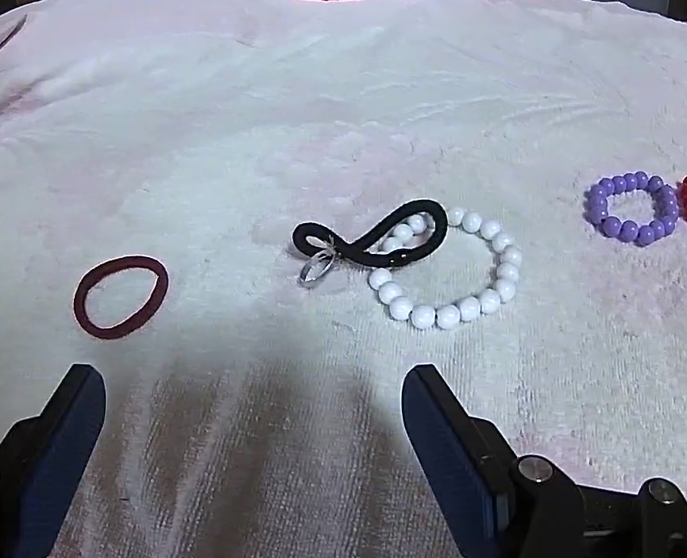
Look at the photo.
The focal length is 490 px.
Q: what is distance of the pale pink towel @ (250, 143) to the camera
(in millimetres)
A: 290 millimeters
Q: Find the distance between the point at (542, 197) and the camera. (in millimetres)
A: 231 millimeters
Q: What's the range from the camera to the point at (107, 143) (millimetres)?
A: 325 millimeters
